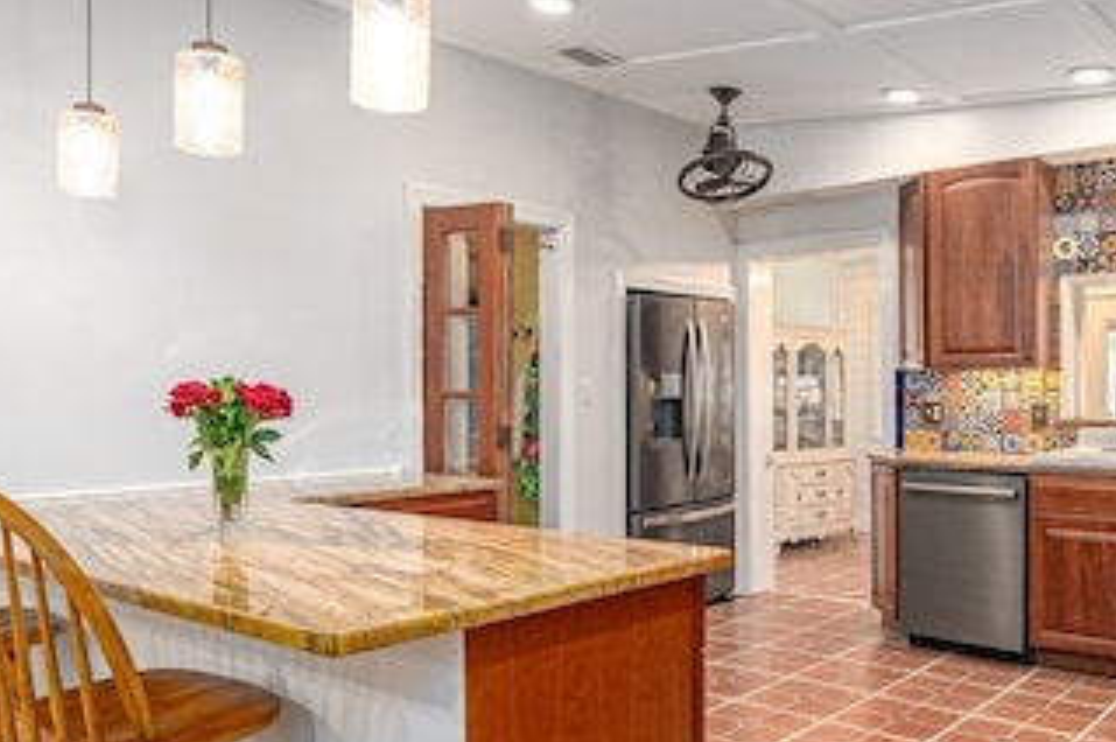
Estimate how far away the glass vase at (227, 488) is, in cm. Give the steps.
Edge pixels: (227, 447), (227, 528)
True size: about 20.4 cm
Size in pixels = 528 - 447 = 81 px
Focal length: about 1070 px
Depth = focal length * true size / size in pixels = 1070 * 20.4 / 81 = 269.5 cm
